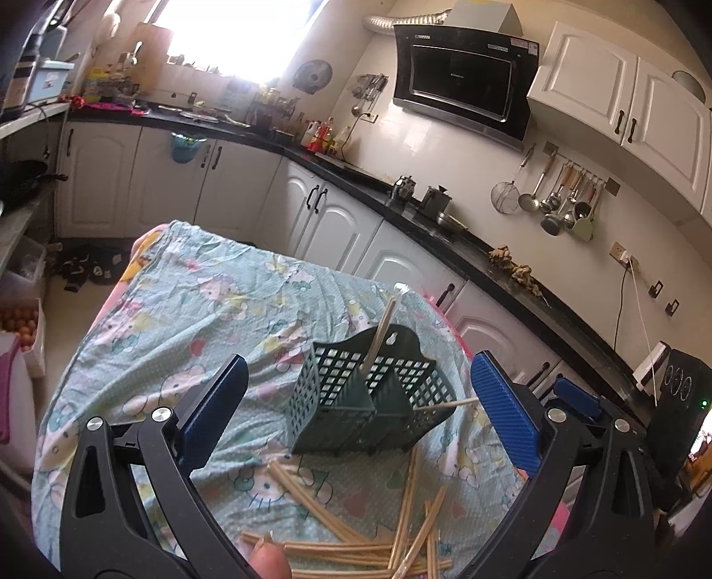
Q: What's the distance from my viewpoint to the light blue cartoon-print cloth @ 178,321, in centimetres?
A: 34.0
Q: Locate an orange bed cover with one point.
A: not found
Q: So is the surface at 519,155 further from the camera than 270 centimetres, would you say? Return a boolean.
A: false
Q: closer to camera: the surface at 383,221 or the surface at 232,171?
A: surface at 383,221
